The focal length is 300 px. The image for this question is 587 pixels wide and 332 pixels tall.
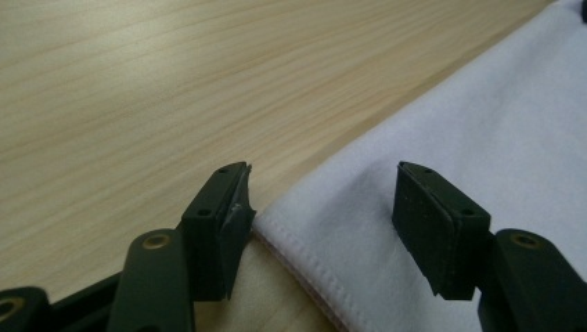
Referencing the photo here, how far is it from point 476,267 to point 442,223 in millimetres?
12

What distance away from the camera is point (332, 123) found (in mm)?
143

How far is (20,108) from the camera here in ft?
0.368

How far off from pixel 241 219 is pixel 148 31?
11.7 cm

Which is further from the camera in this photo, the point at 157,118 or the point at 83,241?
the point at 157,118

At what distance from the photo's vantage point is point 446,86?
172mm

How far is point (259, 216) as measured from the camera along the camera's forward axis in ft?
0.304

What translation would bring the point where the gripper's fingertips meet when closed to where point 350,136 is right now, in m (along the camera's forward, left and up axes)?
(0.027, -0.017, 0.022)

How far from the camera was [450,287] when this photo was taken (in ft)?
0.232

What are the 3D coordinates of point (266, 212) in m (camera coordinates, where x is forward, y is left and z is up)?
(0.093, 0.008, -0.014)

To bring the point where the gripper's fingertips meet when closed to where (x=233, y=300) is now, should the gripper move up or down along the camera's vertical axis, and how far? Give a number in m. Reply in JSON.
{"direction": "down", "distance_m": 0.036}

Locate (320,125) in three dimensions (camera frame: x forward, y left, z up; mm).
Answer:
(140, -12, 19)

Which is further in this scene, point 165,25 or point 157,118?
point 165,25

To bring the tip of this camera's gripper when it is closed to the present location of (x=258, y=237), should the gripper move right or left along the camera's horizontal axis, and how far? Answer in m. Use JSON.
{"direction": "left", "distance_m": 0.020}

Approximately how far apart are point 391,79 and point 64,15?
16.6cm

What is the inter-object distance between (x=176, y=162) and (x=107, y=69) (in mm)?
56

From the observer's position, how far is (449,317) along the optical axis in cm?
9.1

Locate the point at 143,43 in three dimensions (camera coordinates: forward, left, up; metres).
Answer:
(0.142, 0.072, 0.058)

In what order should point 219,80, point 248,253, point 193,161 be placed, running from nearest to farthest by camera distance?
point 248,253 < point 193,161 < point 219,80

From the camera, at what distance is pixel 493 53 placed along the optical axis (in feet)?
0.655

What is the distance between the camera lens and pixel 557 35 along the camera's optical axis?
0.758ft

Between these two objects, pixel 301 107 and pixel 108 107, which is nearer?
pixel 108 107

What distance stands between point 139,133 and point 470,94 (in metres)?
0.173

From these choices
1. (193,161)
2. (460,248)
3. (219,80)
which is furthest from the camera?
(219,80)

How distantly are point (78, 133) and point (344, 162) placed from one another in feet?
0.329

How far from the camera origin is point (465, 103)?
0.167 meters

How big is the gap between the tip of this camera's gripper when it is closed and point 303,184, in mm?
15
